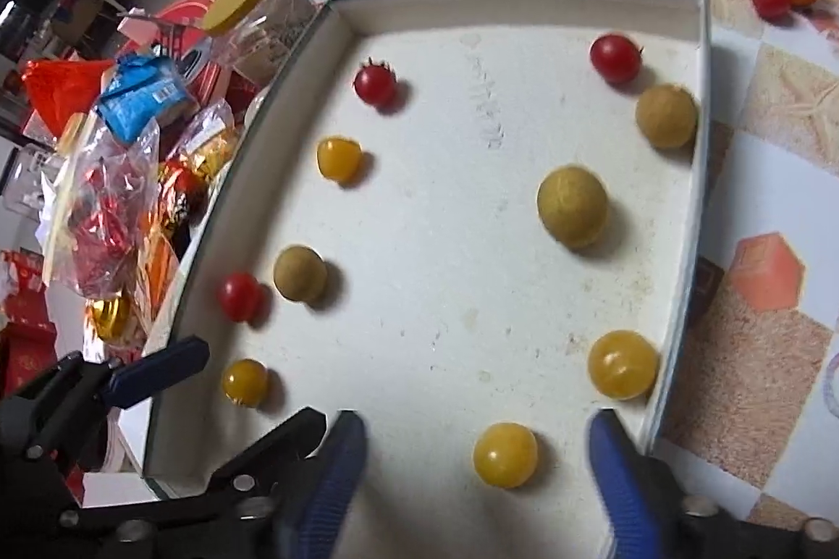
Q1. Measure the width of the yellow tomato seen at (508, 447) from the image.
A1. 2.0 cm

Q2. Would the yellow-brown round fruit seen at (572, 199) go between two walls 5 cm apart? Return a boolean.
A2. true

